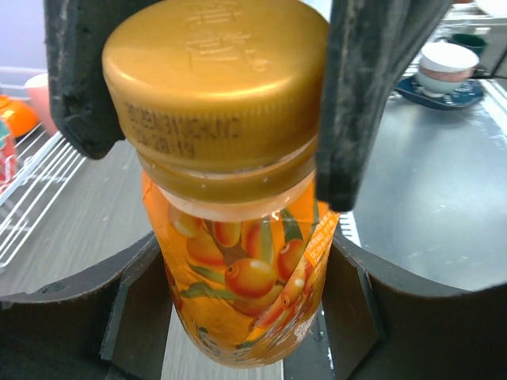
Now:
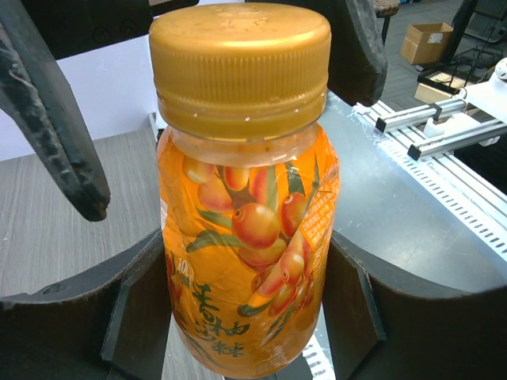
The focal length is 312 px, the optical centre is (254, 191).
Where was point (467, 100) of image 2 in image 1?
out of view
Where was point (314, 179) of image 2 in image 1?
moved
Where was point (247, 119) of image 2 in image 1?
moved
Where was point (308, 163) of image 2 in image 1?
moved
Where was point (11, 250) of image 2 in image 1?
[128, 180]
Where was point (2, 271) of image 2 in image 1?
[117, 196]
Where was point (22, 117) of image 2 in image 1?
moved
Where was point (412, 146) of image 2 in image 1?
out of view
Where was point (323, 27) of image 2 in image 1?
moved
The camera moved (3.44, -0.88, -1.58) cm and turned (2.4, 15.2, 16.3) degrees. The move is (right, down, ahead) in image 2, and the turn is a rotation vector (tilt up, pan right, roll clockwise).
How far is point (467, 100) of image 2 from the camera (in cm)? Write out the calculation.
Match in image 1: out of view, so can't triangulate
Depth by eye ≈ 77.5 cm
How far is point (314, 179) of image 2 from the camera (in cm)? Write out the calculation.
Match in image 1: it moved, so can't triangulate
Depth by eye ≈ 8.1 cm
